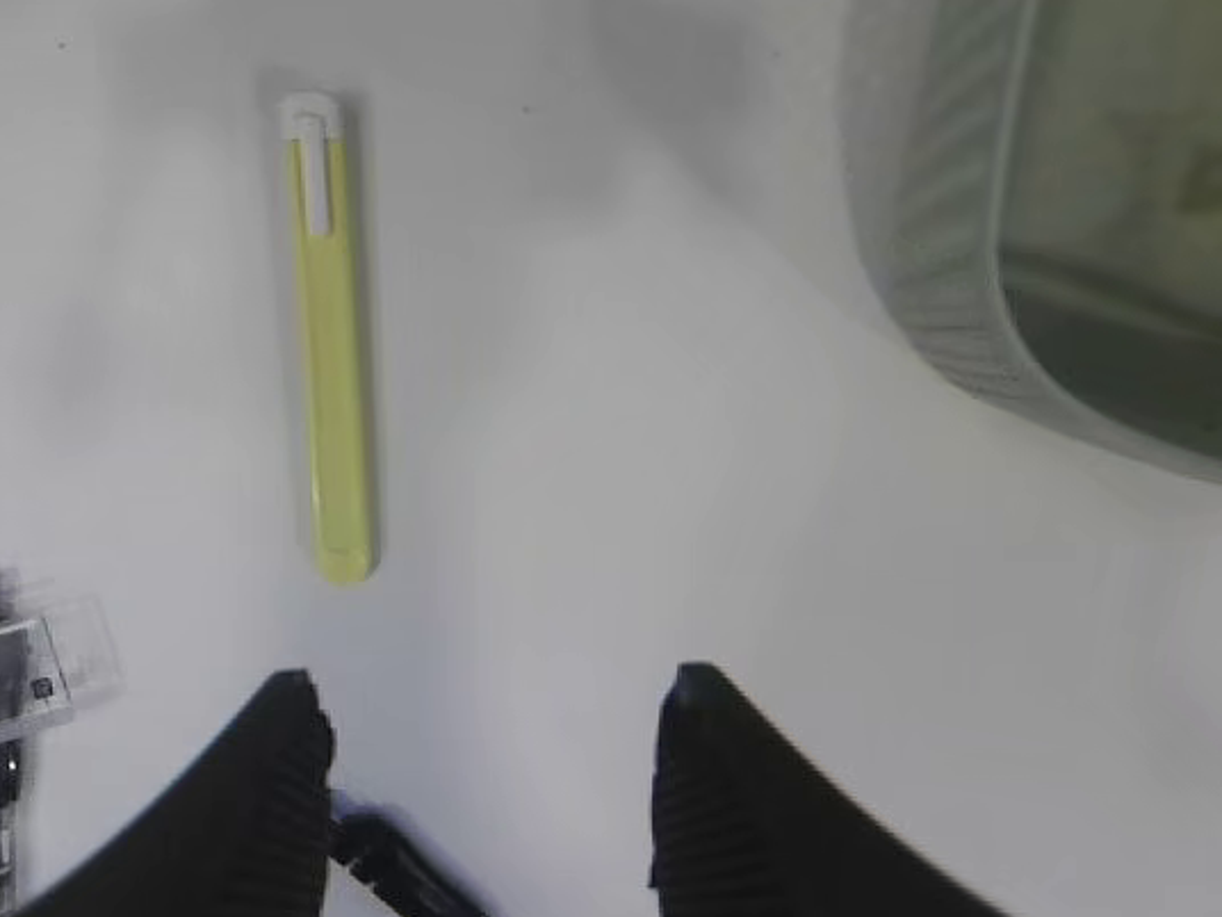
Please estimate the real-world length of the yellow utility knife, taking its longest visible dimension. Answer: 12.7 cm
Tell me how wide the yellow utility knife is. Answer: 1.5 cm
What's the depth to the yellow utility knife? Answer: 28.7 cm
